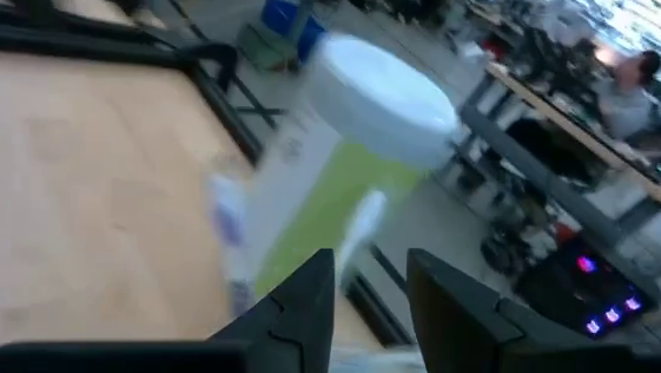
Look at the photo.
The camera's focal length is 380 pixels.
Input: what's the gap in depth from the spot at (599, 159) to the spot at (264, 19)
Output: 0.89m, approximately.
Input: Between the spot at (615, 180) and the spot at (501, 306), which is at greater depth?
Output: The spot at (615, 180) sits farther back.
Input: Depth reading at the spot at (620, 109)?
Output: I'd estimate 2.21m.
